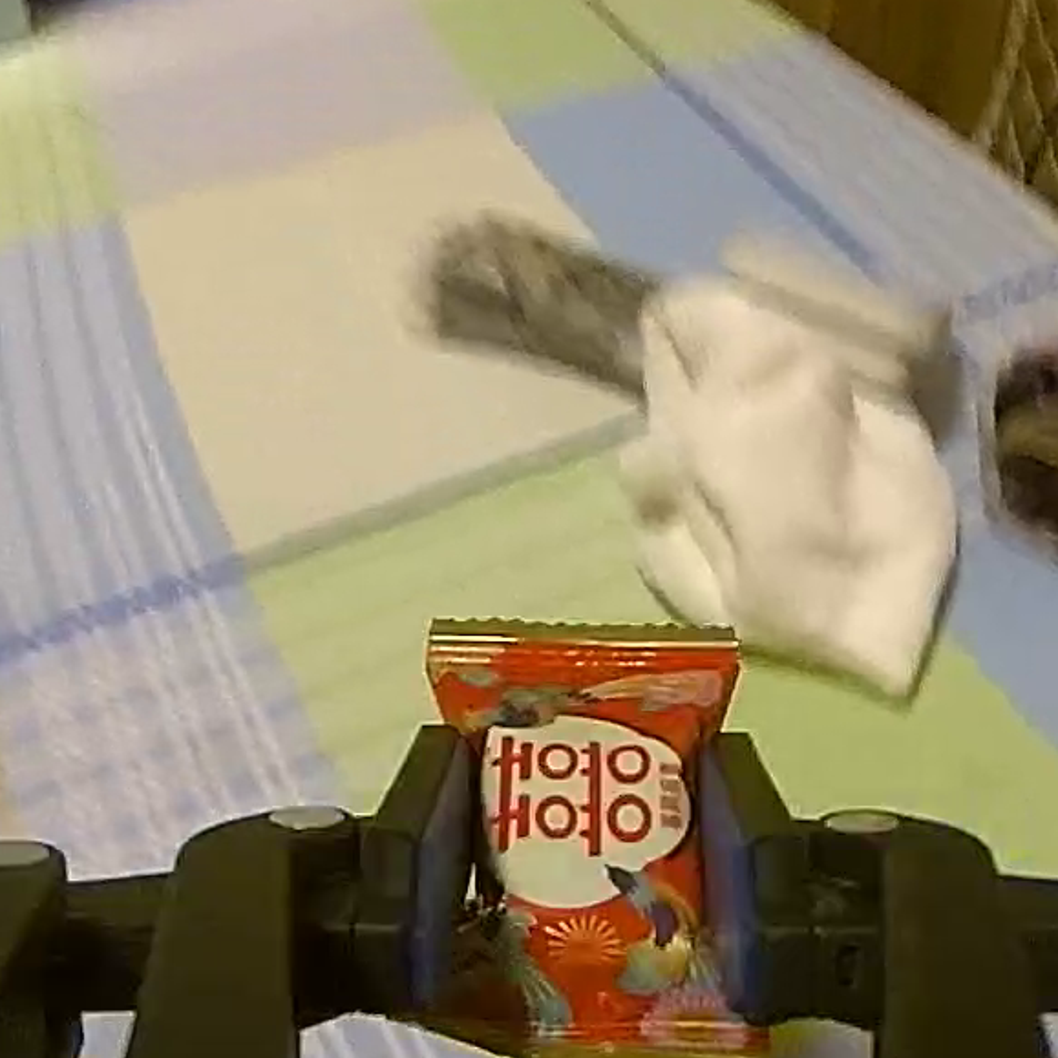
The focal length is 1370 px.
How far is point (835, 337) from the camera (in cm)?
35.1
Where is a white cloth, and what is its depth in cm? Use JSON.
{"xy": [784, 479], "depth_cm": 31.2}
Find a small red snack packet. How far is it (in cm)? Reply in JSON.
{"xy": [591, 958], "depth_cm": 12.8}
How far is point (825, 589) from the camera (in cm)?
31.1
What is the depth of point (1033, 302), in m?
0.433
